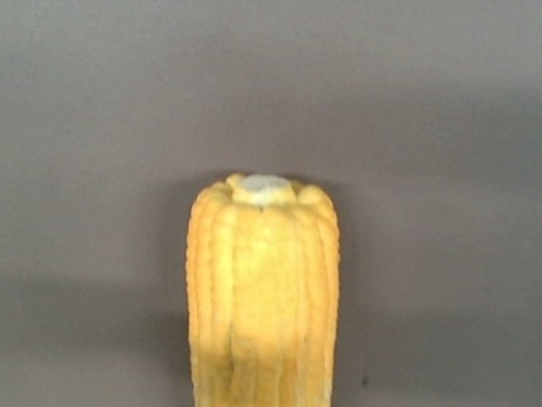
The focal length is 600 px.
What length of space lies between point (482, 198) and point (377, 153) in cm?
4.3

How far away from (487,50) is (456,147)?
0.034 meters

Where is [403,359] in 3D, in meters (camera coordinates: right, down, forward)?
(0.053, 0.063, 0.237)

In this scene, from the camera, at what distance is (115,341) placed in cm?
23.6

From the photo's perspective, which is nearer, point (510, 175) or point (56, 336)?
point (510, 175)

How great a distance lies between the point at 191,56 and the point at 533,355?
175 millimetres

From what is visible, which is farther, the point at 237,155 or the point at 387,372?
the point at 387,372

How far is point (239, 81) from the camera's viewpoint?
0.206 m

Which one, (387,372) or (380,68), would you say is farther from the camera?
(387,372)

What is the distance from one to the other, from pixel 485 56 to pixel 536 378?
13.1 cm

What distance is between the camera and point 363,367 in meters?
0.238

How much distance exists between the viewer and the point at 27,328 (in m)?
0.235

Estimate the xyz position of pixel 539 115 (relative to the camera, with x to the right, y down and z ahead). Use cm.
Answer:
(9.3, -3.1, 20.7)

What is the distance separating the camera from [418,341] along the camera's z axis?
0.769 ft

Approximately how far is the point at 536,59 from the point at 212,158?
0.115 meters

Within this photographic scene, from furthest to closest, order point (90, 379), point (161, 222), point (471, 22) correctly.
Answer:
1. point (90, 379)
2. point (161, 222)
3. point (471, 22)

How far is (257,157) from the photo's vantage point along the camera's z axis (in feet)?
0.701

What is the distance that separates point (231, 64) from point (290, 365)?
102mm

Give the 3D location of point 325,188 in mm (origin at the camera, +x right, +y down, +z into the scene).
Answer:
(20, -5, 216)

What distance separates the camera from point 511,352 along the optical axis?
9.25 inches

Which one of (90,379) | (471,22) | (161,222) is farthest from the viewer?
(90,379)

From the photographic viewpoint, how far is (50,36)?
202 millimetres

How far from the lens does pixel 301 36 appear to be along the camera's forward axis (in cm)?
20.1
